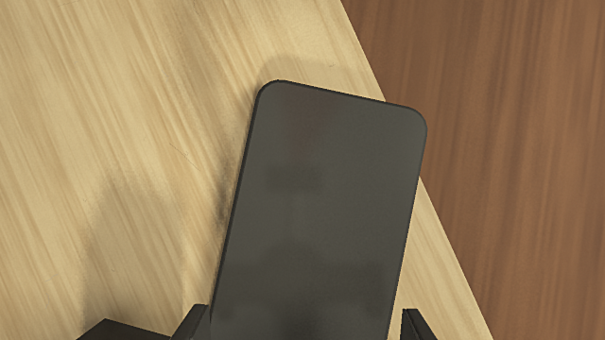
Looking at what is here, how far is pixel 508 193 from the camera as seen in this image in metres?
0.14

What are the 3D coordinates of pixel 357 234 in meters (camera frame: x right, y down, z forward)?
(0.024, 0.028, 0.134)

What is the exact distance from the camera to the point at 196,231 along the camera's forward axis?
14.0 centimetres

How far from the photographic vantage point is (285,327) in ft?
0.43

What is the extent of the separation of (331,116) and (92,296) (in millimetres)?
132

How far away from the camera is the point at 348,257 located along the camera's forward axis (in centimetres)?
13.3

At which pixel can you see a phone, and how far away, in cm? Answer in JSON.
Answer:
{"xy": [318, 217], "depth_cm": 13.4}

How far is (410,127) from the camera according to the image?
136 mm

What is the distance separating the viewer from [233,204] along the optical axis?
134 millimetres

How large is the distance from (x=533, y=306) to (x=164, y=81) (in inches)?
7.79

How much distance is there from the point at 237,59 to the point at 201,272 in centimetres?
9.8

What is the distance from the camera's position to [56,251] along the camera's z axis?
0.453 feet

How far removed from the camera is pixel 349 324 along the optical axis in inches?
5.22

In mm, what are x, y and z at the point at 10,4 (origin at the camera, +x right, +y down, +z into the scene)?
(-131, -75, 141)
